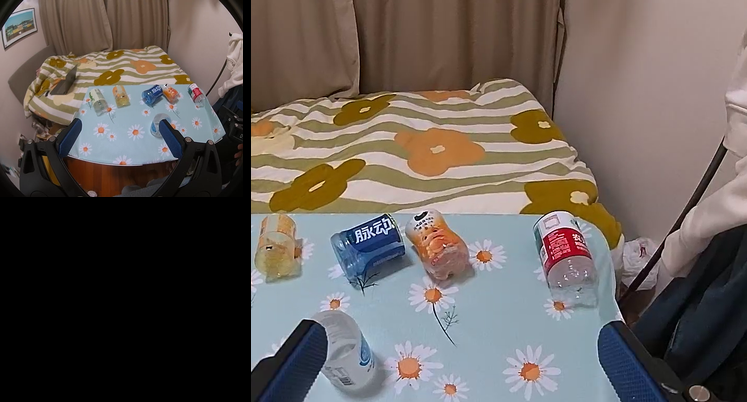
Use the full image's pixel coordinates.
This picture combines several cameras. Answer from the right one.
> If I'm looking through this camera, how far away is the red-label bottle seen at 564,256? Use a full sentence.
The range from the camera to the red-label bottle seen at 564,256 is 38.8 cm.
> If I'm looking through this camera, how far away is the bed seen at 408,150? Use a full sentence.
The range from the camera to the bed seen at 408,150 is 97.7 cm.
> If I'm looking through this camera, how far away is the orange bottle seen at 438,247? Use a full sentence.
The range from the camera to the orange bottle seen at 438,247 is 38.0 cm.
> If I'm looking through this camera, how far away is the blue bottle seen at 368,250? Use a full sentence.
The range from the camera to the blue bottle seen at 368,250 is 37.2 cm.
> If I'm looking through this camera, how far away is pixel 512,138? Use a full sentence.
The range from the camera to pixel 512,138 is 110.8 cm.
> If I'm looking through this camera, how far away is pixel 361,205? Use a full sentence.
The range from the camera to pixel 361,205 is 74.1 cm.
